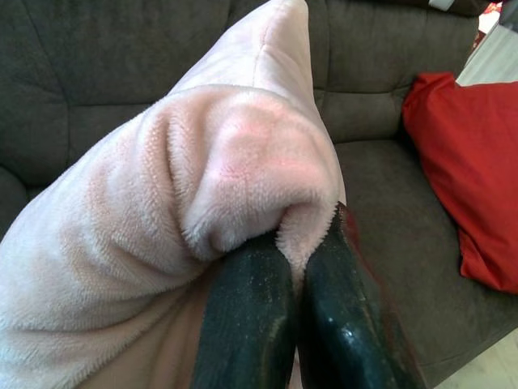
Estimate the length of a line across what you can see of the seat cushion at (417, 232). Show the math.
True size ≈ 48.9 cm
Edges: (372, 141), (478, 353)
Size in pixels = √((478 - 372)² + (353 - 141)²) = 237 px
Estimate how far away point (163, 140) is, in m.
0.067
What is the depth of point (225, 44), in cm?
17.7
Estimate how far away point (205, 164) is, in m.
0.066
